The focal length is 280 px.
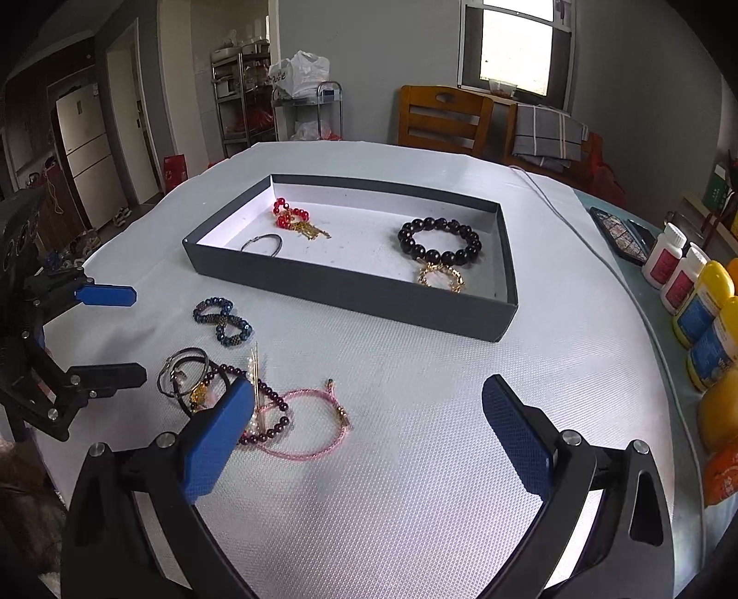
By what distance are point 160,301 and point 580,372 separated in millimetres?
386

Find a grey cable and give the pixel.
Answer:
[577,230]

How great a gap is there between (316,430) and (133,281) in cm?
28.7

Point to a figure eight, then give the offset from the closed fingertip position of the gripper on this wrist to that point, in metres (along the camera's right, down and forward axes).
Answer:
(223, 320), offset (-0.113, -0.022, 0.074)

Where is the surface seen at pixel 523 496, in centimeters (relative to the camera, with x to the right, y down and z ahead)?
(9.3, 11.4, 11.8)

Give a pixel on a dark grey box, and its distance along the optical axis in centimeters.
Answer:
(351, 290), 20.5 centimeters

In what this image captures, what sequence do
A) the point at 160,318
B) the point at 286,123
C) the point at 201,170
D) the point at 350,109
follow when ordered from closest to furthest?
the point at 160,318 → the point at 350,109 → the point at 286,123 → the point at 201,170

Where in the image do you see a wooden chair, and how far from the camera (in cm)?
[443,117], 102.7 cm

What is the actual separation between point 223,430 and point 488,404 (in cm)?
10.0

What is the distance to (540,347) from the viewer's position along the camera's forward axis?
0.19 m

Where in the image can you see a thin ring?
(262, 243)

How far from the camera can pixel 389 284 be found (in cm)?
18.9

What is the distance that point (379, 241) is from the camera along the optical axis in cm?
28.6

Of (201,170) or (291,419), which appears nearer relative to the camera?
(291,419)

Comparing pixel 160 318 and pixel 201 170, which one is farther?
pixel 201 170

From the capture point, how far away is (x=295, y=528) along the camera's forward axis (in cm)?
11.2

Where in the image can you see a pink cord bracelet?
[314,424]

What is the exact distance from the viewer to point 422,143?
3.646ft

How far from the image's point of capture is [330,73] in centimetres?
101.5

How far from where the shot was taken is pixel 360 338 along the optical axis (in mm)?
204

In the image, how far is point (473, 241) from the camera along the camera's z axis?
268 millimetres

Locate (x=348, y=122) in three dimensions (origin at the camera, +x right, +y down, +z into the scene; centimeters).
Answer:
(-8.2, -88.4, 119.3)

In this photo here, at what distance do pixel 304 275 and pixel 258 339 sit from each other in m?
0.06
